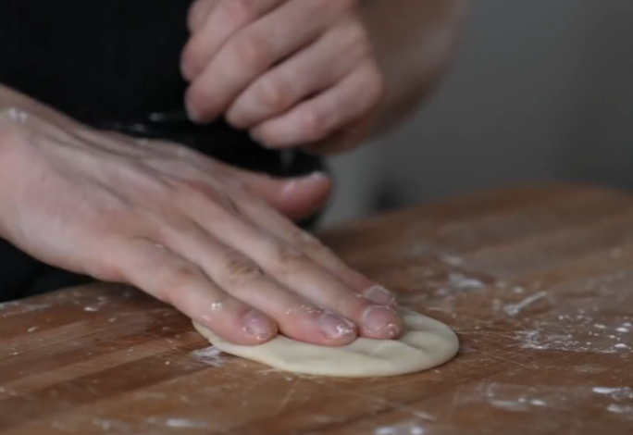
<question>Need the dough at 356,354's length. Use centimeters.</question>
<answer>Maybe 10.8 centimeters.</answer>
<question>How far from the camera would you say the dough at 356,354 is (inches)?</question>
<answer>21.4 inches from the camera.</answer>
